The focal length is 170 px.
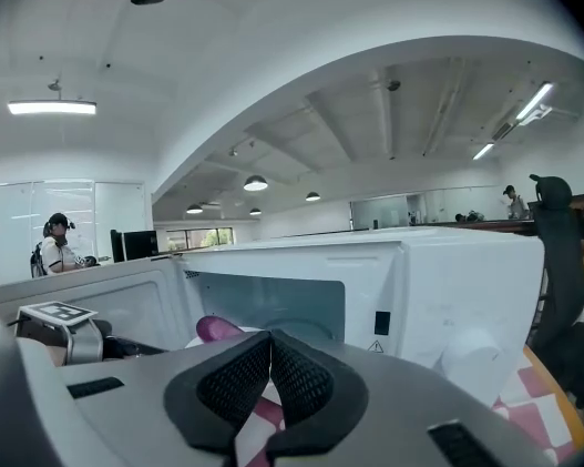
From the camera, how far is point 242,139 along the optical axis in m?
3.24

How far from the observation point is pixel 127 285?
186 millimetres

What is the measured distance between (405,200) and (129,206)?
7.51 meters

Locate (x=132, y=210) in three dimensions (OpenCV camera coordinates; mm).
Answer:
(-2845, -481, 2238)

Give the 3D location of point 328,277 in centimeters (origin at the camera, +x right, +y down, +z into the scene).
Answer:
(3.3, 3.9, 14.4)

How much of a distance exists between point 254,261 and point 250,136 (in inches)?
151.14

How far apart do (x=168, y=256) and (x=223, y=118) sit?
175.3 cm

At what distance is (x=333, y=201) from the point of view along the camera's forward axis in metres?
5.85

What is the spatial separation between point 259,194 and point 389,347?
256.43 inches

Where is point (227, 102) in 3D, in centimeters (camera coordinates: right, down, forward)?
(-61.7, -135.1, 140.2)

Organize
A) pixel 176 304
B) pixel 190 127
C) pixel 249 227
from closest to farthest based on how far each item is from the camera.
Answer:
pixel 176 304
pixel 190 127
pixel 249 227

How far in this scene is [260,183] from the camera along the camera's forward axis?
10.972ft

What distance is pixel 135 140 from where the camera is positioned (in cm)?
221.2

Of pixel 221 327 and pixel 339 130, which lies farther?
pixel 339 130

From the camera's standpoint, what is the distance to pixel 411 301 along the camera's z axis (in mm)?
86

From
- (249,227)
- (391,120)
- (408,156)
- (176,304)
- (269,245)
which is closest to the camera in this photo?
(269,245)

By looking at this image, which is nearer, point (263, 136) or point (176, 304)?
point (176, 304)

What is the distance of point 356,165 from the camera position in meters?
5.44

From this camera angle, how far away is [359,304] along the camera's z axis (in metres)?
0.13

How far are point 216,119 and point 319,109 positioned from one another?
241.3 centimetres

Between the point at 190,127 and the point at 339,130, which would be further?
the point at 339,130

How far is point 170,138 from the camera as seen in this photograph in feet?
7.08

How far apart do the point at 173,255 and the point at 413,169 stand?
6.49 m
